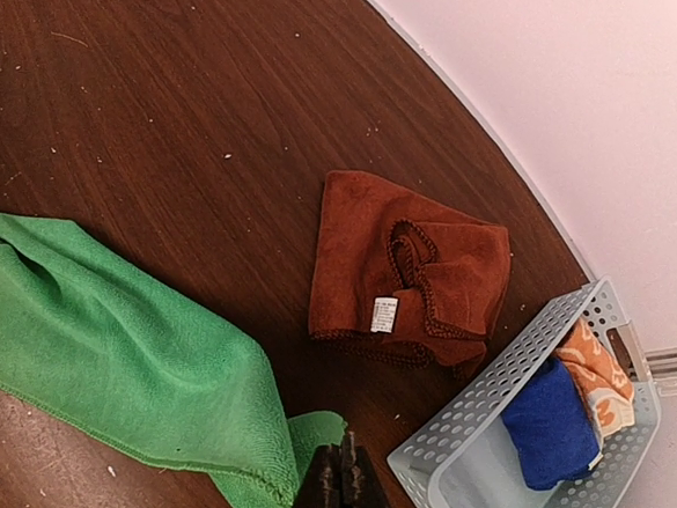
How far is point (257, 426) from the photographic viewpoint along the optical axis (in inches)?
9.05

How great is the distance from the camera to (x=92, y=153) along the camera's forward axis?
0.281 m

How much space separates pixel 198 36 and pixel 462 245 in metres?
0.337

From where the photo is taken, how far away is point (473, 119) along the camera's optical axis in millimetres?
447

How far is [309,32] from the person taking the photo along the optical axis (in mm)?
398

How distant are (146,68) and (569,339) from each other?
0.487 m

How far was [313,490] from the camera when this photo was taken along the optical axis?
70 mm

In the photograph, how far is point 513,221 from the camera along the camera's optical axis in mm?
420

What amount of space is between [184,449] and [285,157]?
0.253 m

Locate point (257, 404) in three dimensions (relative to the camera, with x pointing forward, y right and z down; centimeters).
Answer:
(23.4, -5.1, 9.6)

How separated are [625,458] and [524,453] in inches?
5.47

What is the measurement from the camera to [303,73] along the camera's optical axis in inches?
14.87

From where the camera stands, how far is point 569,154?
41.2 cm

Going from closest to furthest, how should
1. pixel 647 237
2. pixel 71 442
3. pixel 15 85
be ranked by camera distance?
pixel 71 442 → pixel 15 85 → pixel 647 237

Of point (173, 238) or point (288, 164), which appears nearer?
point (173, 238)

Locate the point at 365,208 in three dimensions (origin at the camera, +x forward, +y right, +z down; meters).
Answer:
(0.324, 0.022, -0.037)

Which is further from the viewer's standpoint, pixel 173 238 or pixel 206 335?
pixel 173 238

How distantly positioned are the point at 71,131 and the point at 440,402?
0.410 m

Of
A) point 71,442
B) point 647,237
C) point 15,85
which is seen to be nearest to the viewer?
point 71,442

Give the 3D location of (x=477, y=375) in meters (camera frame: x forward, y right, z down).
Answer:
(0.349, 0.133, 0.117)

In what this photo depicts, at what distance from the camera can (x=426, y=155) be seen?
1.315ft

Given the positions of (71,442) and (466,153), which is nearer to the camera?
(71,442)

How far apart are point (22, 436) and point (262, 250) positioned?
24.9 centimetres
